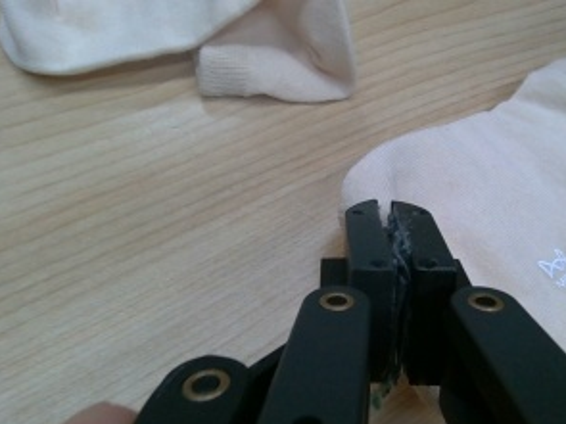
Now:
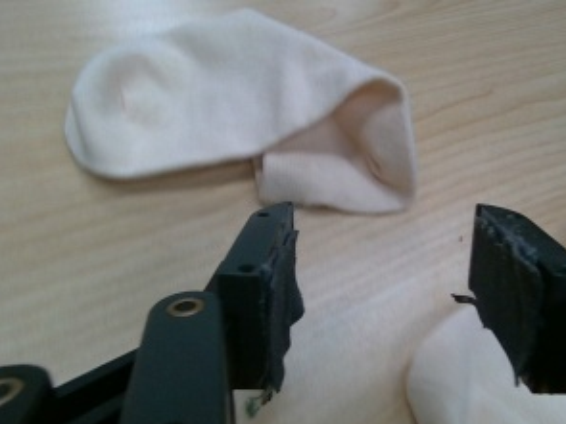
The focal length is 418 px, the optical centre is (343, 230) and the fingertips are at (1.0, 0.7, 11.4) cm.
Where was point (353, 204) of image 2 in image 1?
[294, 93]
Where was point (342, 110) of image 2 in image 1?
[276, 1]
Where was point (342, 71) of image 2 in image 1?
out of view
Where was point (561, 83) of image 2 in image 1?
out of view
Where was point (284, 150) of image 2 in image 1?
[221, 42]
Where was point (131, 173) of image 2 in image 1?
[67, 69]
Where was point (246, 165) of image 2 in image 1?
[187, 63]
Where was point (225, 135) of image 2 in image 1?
[160, 28]
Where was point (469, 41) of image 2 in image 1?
out of view
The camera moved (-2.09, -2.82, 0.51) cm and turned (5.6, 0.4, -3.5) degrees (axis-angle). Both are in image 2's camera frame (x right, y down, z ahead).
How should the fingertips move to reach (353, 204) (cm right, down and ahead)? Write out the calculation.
In image 1: (294, 93)
Lens distortion: small
Without the rotation = (294, 93) rotated by (-5.6, -0.4, 3.5) degrees = (299, 134)
Shift in y = 134 − 204 = -70 px
Pixels from centre = 134 − 230 = -96 px
Depth = (focal length × move down − pixels from centre × move ahead) / shift = (418 × (-2.82) − (-96) × 0.51) / (-70) = (-1178.76 − (-48.96)) / (-70) = -1129.8 / (-70) = 16.1 cm
Right of the camera = (x − centre x) × depth / focal length = (353 − 343) × 16.1 / 418 = 0.4 cm
Down from the camera = (y − centre y) × depth / focal length = (204 − 230) × 16.1 / 418 = -1.0 cm
Offset = (right, down, depth) − fingertips = (0.4, -1.0, 16.1) − (1.0, 0.7, 11.4) = (-0.6, -1.7, 4.7) cm
Would the fingertips close on that exact spot? no
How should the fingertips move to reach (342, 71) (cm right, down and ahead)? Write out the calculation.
In image 1: out of view, so can't triangulate
Depth by eye ≈ 15.8 cm
Right of the camera = (x − centre x) × depth / focal length = (342 − 343) × 15.8 / 418 = 0.0 cm
Down from the camera = (y − centre y) × depth / focal length = (71 − 230) × 15.8 / 418 = -6.0 cm
Offset = (right, down, depth) − fingertips = (0.0, -6.0, 15.8) − (1.0, 0.7, 11.4) = (-1.0, -6.7, 4.4) cm
Would the fingertips close on that exact spot? no
